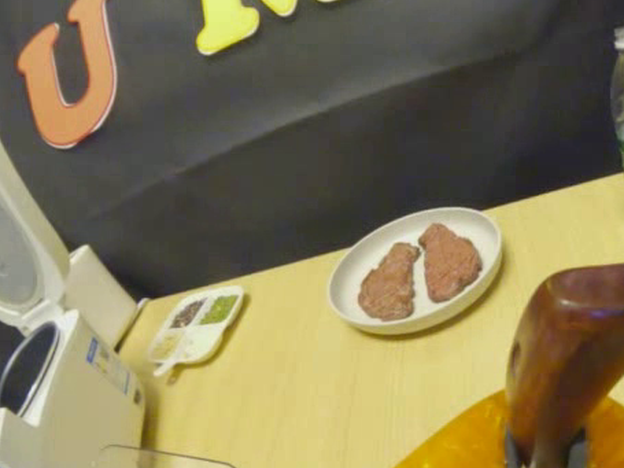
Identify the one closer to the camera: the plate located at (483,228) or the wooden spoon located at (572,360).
the wooden spoon
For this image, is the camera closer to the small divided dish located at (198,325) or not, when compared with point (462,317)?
nope
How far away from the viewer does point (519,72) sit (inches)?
21.3 inches
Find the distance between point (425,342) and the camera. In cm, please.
38.7 centimetres
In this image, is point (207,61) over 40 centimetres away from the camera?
yep
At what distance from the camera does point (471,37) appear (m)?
0.543 metres
